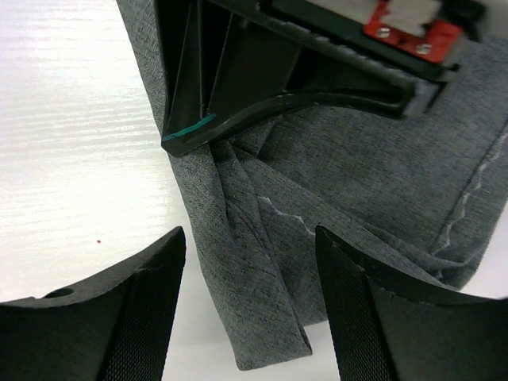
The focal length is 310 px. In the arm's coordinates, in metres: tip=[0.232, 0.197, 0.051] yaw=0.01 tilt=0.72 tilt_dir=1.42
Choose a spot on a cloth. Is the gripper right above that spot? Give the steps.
Cloth: pixel (411, 192)
Going straight down, the gripper lands at: (240, 217)
Gap right in the picture: about 0.112 m
Gap up in the picture: about 0.011 m
Picture right, in the arm's axes = (cos(yaw), sin(yaw)) = (cos(0.01), sin(0.01)) = (1.000, 0.010)
Picture up, in the arm's axes = (-sin(yaw), cos(yaw)) = (-0.010, 1.000)
Move = gap right * picture right + gap up * picture up = 0.112 * (1.000, 0.010) + 0.011 * (-0.010, 1.000) = (0.112, 0.012) m
Goal = tip + move = (0.232, 0.197) + (0.112, 0.012) = (0.344, 0.209) m
Distance to move = sqrt(0.112^2 + 0.012^2) = 0.113 m
Lined up (within 0.02 m)? 0.113 >= 0.02, so no
